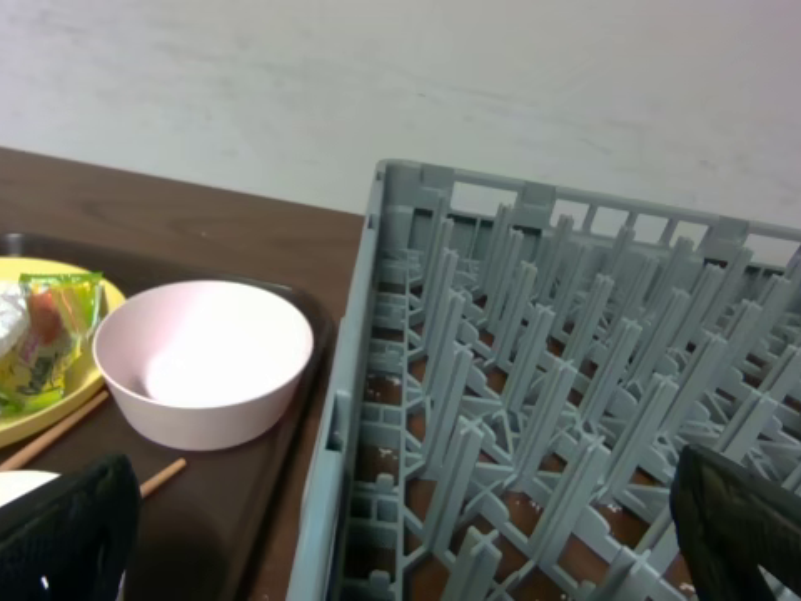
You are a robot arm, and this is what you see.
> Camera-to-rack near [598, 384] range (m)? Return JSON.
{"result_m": 0.345}
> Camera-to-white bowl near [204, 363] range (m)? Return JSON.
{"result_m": 0.351}
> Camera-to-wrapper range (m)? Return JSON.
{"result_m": 0.338}
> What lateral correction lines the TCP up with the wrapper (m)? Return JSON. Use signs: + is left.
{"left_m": 0.217}
